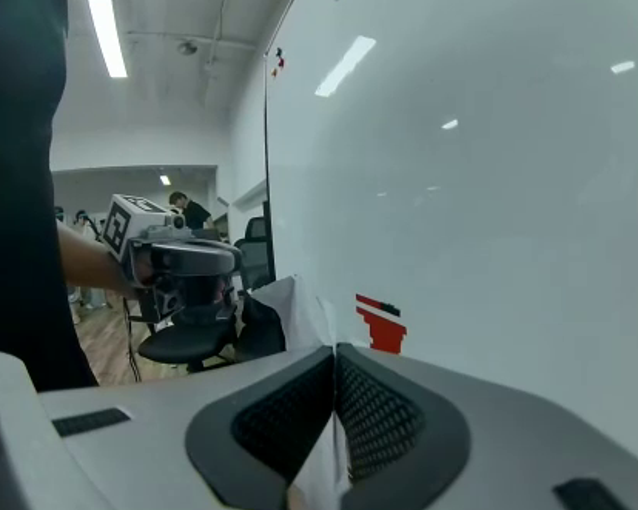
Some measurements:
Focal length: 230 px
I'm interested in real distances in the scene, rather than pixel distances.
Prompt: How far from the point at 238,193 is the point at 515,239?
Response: 3.1 m

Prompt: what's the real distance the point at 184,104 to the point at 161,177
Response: 1.5 m

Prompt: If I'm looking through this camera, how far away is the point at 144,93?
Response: 2.5 m

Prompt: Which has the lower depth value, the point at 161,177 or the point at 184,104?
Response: the point at 184,104

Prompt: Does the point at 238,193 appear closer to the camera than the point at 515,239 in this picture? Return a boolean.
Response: false

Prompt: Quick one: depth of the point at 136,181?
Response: 3.7 m

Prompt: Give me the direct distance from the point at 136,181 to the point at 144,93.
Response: 1.7 m

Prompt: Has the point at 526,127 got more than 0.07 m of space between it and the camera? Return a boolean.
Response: true

